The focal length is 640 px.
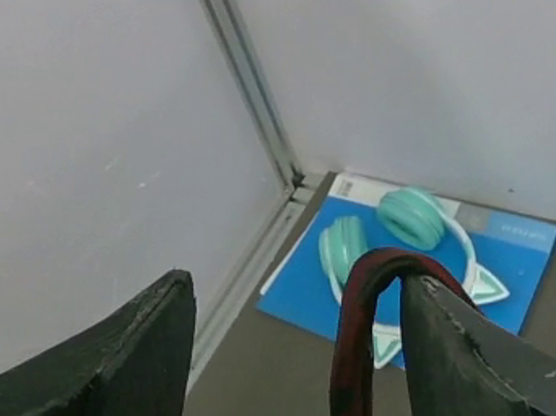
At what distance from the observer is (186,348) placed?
0.453 feet

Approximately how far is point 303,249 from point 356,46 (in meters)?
0.287

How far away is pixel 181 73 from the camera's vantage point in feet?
2.546

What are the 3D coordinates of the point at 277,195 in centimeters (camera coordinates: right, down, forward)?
(-0.1, -2.0, 100.3)

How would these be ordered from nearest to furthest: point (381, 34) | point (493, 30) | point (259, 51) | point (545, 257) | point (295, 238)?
point (493, 30)
point (381, 34)
point (545, 257)
point (259, 51)
point (295, 238)

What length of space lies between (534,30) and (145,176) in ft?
1.504

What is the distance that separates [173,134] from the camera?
0.789 meters

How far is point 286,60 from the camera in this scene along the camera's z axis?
82.6cm

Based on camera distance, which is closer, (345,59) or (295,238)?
(345,59)

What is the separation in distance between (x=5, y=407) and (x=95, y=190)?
0.667 metres

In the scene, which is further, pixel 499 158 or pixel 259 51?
pixel 259 51

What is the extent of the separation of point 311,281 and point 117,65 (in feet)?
1.193

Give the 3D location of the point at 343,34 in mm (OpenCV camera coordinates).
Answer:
(77, -203, 738)

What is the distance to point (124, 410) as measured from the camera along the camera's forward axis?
9.2 centimetres

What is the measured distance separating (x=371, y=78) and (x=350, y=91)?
4.6cm

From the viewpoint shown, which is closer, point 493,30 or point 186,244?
point 493,30

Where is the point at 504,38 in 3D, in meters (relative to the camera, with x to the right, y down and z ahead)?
(0.228, -0.171, 0.630)

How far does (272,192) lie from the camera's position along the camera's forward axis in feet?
3.266

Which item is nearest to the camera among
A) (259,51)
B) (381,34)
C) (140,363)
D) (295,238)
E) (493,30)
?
(140,363)

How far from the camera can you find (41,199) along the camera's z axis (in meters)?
0.656

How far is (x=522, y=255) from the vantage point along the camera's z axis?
765 millimetres

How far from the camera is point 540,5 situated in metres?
0.582

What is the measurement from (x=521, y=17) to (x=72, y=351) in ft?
1.990
